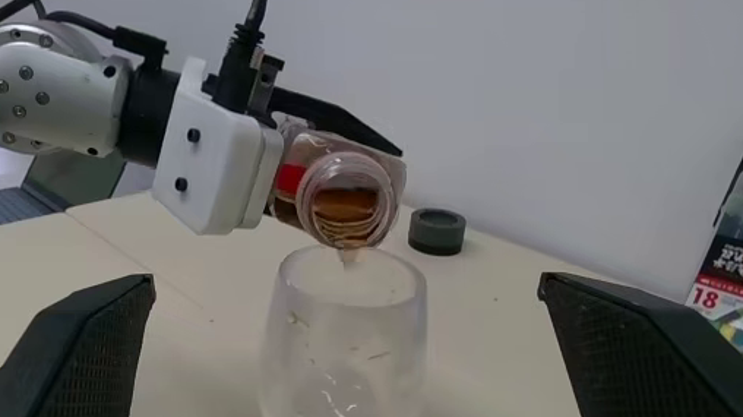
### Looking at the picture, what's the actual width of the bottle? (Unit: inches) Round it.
2 inches

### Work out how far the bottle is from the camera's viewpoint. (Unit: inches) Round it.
9 inches

